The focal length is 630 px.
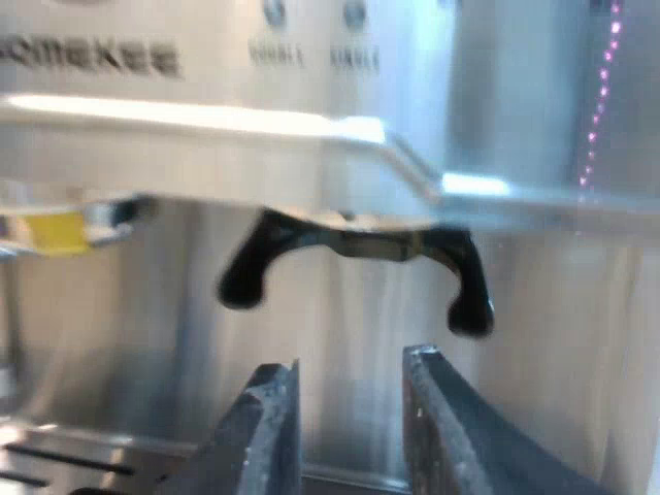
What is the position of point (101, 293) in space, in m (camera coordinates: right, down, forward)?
(-0.102, 0.015, 0.273)

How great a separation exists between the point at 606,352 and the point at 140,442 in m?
0.211

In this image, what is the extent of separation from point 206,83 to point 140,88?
0.042ft

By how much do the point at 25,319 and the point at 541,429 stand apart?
231 mm

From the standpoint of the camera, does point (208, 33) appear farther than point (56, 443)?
No

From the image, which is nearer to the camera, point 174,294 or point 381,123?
point 381,123

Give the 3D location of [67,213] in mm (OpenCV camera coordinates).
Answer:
(-74, -12, 174)

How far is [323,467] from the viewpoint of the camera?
291 mm

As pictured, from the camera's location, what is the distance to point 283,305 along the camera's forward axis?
0.860ft

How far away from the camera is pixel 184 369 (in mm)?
283

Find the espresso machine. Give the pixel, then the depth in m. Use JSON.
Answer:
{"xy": [205, 124], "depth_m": 0.117}

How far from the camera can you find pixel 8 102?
0.122 meters

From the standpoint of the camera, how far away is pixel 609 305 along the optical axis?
23.9cm

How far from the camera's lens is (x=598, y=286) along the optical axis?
23.7 centimetres

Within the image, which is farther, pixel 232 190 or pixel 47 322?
pixel 47 322

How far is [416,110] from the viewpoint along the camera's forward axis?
11.4 centimetres

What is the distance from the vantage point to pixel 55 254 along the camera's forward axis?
182mm
